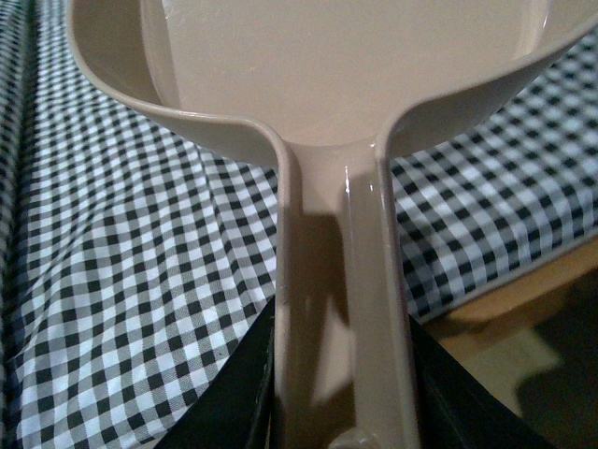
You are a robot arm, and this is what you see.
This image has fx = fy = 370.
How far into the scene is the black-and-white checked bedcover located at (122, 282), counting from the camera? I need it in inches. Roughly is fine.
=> 13 in
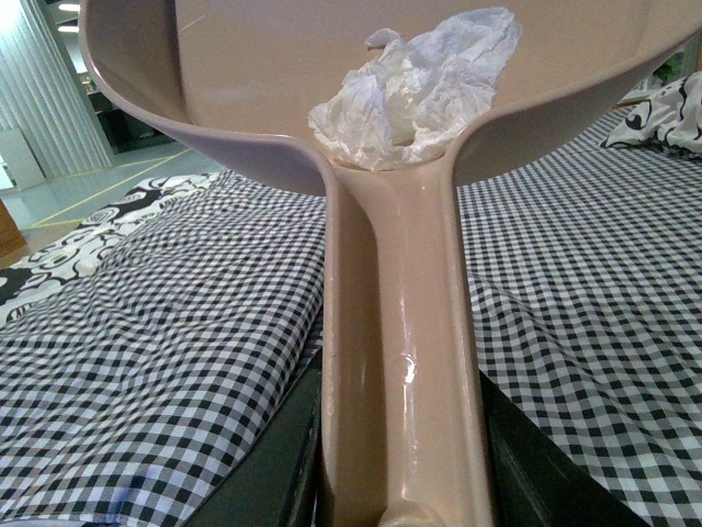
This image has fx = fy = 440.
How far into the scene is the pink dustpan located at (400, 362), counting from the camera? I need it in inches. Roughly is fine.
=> 4 in
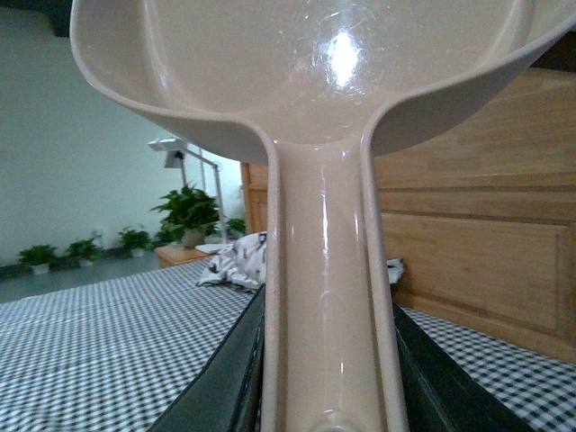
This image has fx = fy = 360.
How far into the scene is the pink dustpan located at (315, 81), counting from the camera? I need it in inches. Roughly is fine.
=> 7 in
